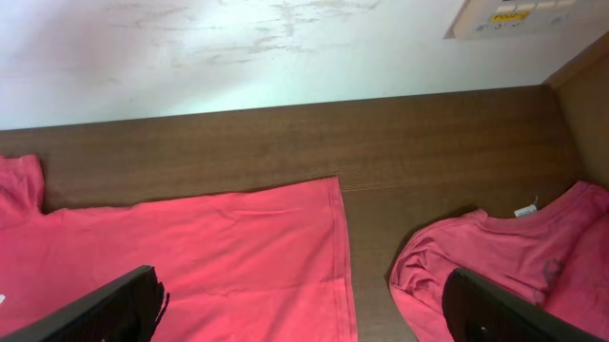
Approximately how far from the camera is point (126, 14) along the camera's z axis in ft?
0.967

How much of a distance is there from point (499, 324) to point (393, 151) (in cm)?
40.7

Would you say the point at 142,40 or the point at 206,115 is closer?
the point at 142,40

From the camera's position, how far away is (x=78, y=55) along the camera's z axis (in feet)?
1.115

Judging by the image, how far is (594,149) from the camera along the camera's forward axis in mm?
444

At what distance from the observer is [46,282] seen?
0.401 m

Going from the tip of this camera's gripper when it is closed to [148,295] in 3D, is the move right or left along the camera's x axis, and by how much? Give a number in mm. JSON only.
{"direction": "left", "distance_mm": 44}

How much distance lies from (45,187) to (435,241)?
55.7cm

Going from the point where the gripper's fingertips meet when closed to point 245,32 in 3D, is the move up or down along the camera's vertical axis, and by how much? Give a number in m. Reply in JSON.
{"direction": "up", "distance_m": 0.184}

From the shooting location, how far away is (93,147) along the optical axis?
46.3 centimetres

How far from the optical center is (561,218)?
1.395 ft

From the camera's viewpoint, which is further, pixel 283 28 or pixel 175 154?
pixel 175 154

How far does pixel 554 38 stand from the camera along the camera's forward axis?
39.2 centimetres

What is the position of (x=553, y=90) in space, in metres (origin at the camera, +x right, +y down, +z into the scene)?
(0.409, -0.129, 0.496)

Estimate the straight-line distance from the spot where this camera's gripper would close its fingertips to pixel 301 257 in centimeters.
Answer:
32.7

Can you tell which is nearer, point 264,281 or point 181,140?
point 264,281

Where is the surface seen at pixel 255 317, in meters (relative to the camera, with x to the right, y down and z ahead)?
(-0.058, 0.187, 0.389)

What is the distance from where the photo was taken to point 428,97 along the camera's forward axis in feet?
1.616

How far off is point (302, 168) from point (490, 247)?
0.914ft

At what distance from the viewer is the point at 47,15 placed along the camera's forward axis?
0.287 meters

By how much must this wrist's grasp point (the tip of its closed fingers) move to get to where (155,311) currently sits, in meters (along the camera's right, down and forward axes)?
(-0.044, 0.008, -0.002)

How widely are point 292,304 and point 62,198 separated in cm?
36.0

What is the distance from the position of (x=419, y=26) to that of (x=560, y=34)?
19.6 centimetres

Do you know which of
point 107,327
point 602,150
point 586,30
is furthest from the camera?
point 602,150

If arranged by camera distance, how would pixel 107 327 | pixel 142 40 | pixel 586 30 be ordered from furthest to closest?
1. pixel 586 30
2. pixel 142 40
3. pixel 107 327

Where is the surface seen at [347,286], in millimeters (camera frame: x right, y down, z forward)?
(60, 152, 400)

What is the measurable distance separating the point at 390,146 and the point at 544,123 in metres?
0.250
